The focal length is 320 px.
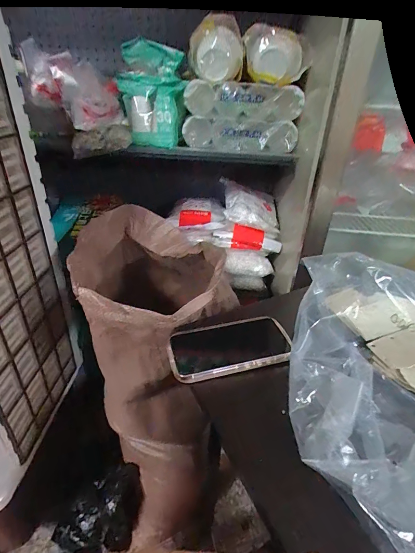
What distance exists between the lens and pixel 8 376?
0.587m

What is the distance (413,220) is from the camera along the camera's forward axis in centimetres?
88.5

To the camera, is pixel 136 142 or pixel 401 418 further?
pixel 136 142

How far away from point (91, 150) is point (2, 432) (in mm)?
591

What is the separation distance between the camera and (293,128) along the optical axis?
0.776 m

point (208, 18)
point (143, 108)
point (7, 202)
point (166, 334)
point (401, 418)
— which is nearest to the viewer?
point (401, 418)

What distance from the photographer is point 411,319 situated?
45.7 cm

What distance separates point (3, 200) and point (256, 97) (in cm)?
58.6

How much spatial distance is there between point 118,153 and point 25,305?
401mm

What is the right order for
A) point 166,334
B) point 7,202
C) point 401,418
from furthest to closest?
point 7,202, point 166,334, point 401,418

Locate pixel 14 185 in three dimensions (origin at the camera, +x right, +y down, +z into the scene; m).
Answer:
(-0.353, -0.166, 0.580)

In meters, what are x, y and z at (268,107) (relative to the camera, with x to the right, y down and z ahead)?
(0.146, -0.405, 0.759)

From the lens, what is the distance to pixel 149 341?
48.3 cm

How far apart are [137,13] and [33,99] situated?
347mm

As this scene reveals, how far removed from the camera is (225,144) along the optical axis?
0.790 meters

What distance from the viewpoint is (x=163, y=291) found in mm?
882

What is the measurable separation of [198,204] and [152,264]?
10.69 inches

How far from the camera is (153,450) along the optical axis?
0.729m

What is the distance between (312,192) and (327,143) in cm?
9.9

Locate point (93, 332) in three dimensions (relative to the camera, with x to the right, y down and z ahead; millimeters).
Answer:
(-185, 92, 518)

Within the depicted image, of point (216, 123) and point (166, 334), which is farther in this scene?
point (216, 123)

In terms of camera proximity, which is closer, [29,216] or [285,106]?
[29,216]

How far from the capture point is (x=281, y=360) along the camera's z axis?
0.401m
